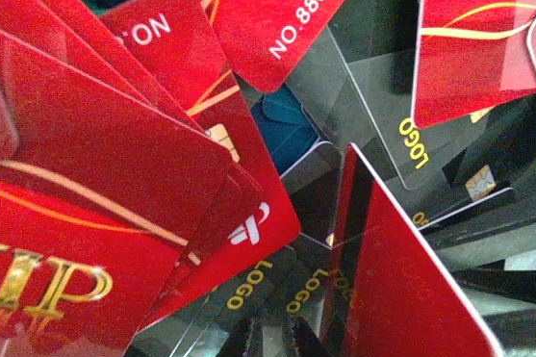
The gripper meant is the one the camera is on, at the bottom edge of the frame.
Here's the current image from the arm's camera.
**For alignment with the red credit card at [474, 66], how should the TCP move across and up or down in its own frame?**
You'd move 4.3 cm to the right and 6.4 cm up.

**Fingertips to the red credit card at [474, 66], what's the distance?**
7.8 cm in a straight line.

